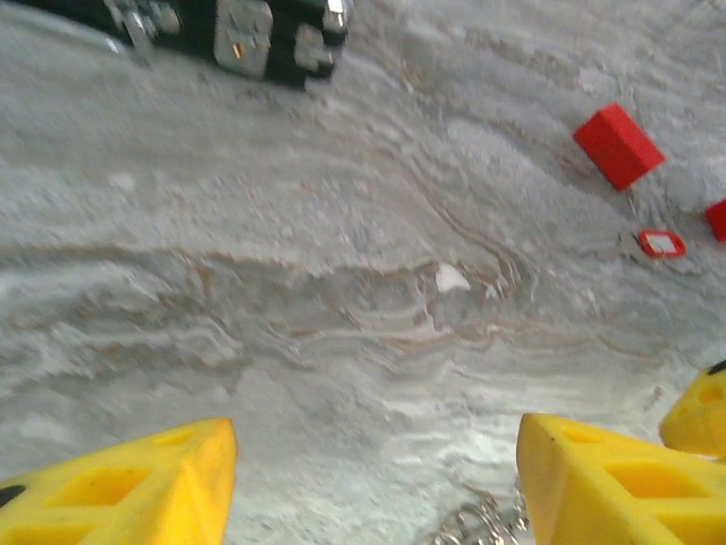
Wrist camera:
[request] Tell me the along-axis distance from the gripper's tips to the small red-and-white key seen at column 660, row 241. [metres] Just the number.
[reply] 0.249
[request] How should I move, left or right, to get my gripper in line with the red block seen at column 618, row 147?
[reply] right
[request] What side-to-side motion aligns the claw with the small red-and-white key seen at column 660, row 241 in metres? Just the number. Use signs: + is left.
[reply] -0.219
[request] How far forward must the end effector still travel before its fingertips draw level with the red block seen at column 618, row 147 in metres? Just the number.
[reply] 0.278
